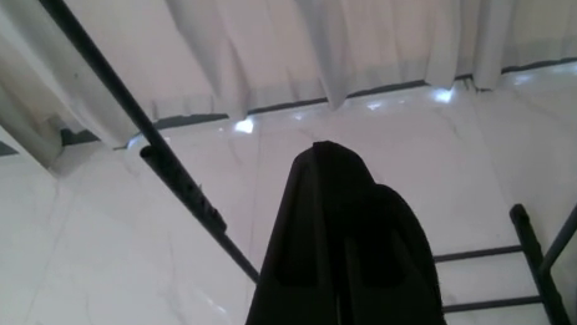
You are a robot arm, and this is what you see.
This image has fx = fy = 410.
Operator: the surface at (244, 94) further than 3 metres from cam
Robot: No
Operator: What's the distance to the surface at (477, 102) from the camera position?
Robot: Along the camera's viewing axis, the surface at (477, 102) is 1.44 metres out.
Operator: 3 metres — is the surface at (145, 181) closer than that to the camera?
Robot: Yes
Operator: Am I right that the surface at (153, 184) is closer to the camera than the surface at (499, 125), or not?
Robot: No
Operator: How much distance lies between the surface at (153, 184) and the surface at (499, 125), point to point?
Robot: The 3D distance between the surface at (153, 184) and the surface at (499, 125) comes to 1.28 metres.
Operator: Quick one: depth of the surface at (553, 3)?
Robot: Seen from the camera, the surface at (553, 3) lies at a depth of 1.27 metres.
